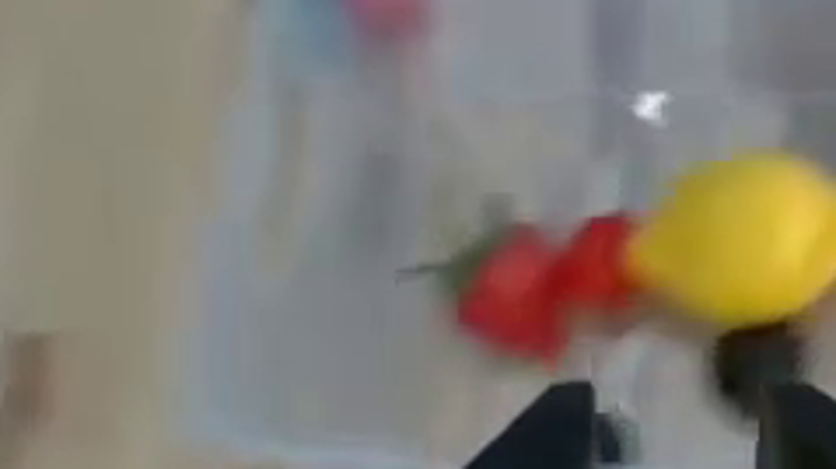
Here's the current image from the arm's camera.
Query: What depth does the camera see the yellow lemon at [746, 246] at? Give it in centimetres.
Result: 27.9 centimetres
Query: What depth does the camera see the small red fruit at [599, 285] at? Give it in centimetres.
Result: 30.1 centimetres
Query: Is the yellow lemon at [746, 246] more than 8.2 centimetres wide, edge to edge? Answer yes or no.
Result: No
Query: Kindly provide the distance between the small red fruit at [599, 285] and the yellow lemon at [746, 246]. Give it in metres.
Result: 0.043 metres
